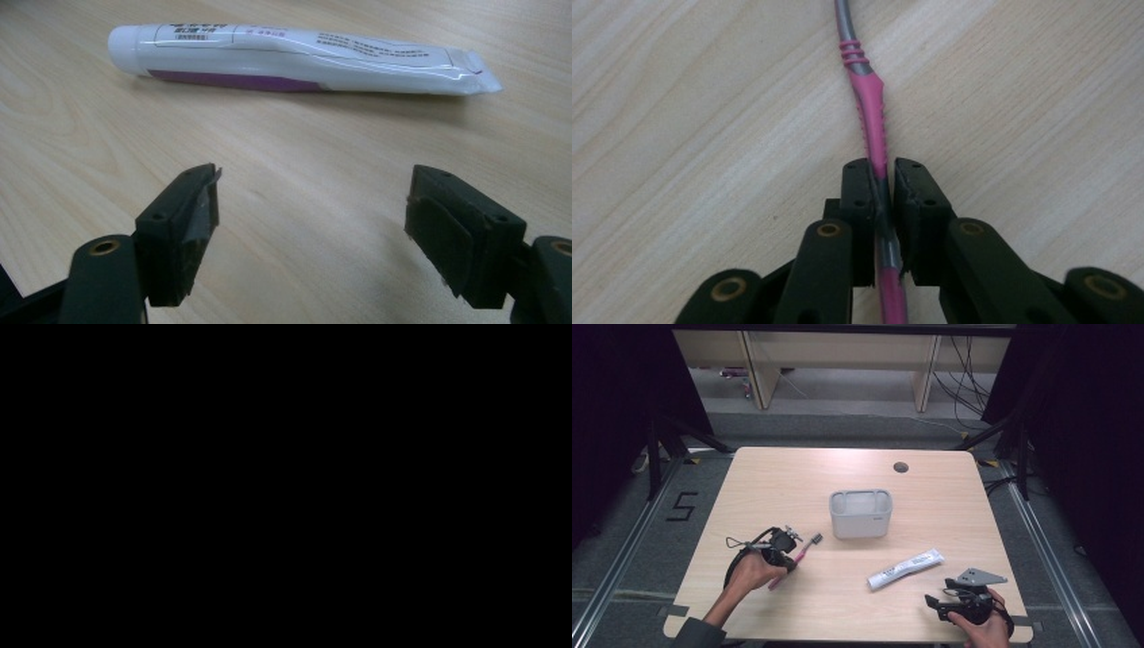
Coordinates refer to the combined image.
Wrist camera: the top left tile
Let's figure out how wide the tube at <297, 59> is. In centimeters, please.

3 cm

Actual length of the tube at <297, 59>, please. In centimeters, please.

20 cm

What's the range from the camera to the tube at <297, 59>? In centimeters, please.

14 cm

